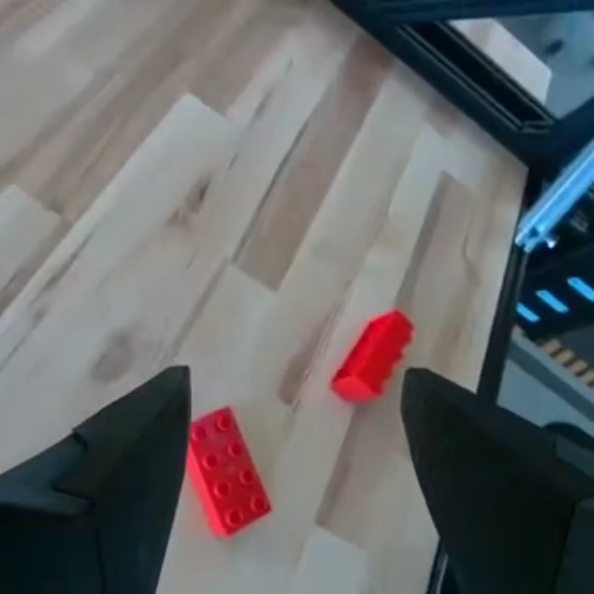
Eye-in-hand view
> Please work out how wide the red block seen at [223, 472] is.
0.033 m or so.
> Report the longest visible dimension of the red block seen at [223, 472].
Estimated 0.062 m.
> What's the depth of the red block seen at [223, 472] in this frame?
That's 0.292 m.
